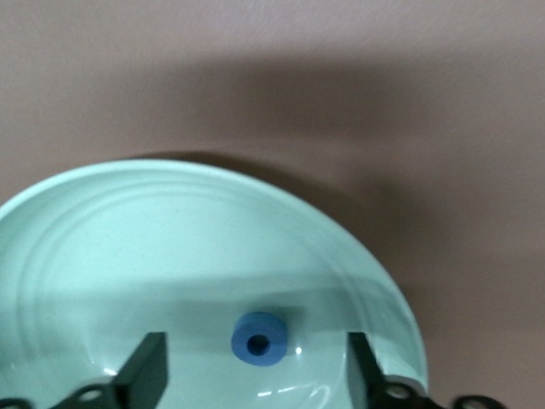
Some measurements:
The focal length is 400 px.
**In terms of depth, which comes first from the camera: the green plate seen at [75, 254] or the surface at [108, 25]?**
the surface at [108, 25]

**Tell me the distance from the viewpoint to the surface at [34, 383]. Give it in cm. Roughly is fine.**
19 centimeters

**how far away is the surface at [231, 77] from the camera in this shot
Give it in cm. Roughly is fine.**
14 centimeters

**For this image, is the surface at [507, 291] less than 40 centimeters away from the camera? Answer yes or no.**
yes

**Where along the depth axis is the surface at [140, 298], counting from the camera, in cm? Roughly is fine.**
18 centimeters

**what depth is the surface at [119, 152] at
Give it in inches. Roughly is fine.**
6 inches

